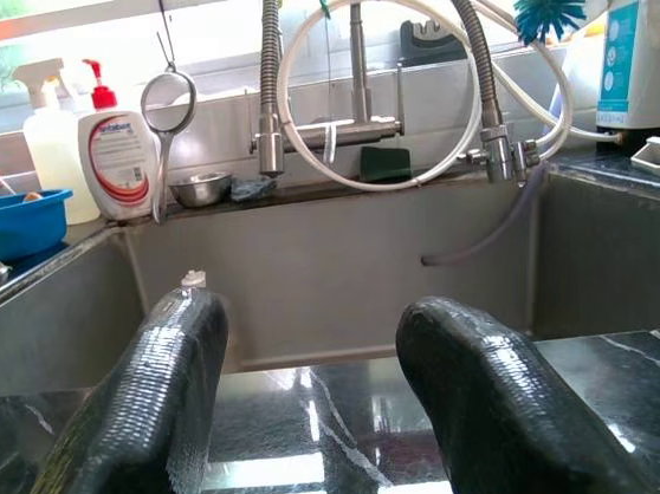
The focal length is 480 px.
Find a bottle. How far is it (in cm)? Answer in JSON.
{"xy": [51, 127], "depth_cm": 58.9}
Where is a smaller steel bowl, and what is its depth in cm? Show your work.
Location: (204, 189)
Edges: (174, 195), (229, 186)
Size in pixels = sqrt((229 - 174)^2 + (195 - 186)^2) = 56 px
Actual size ≈ 7.0 cm
Distance = focal length * actual size / size in pixels = 480 * 7.0 / 56 = 60.0 cm
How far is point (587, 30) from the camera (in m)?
0.539
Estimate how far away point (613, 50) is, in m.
0.506
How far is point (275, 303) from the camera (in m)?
0.632
